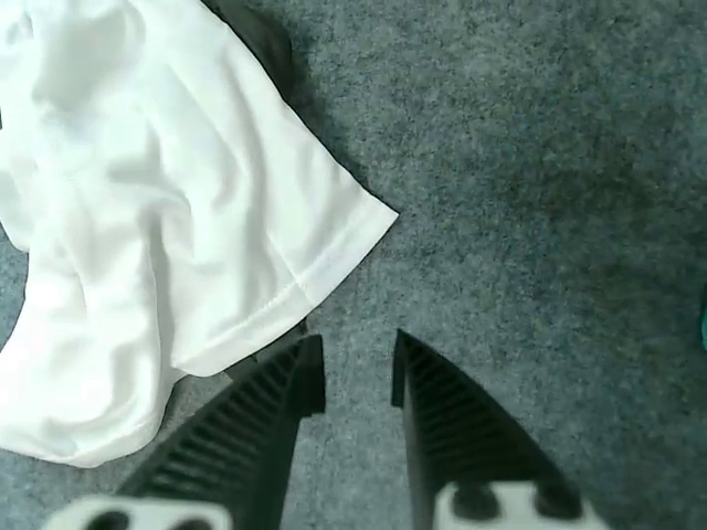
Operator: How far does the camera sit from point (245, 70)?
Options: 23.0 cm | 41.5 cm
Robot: 23.0 cm
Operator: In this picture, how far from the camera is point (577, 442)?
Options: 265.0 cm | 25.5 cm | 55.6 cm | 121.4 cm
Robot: 25.5 cm
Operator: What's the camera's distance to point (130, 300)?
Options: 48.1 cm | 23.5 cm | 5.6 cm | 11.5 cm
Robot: 23.5 cm
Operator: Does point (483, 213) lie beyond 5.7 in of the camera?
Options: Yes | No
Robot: Yes
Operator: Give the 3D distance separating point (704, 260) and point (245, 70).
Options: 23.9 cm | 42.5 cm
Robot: 23.9 cm
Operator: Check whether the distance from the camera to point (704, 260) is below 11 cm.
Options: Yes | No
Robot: No
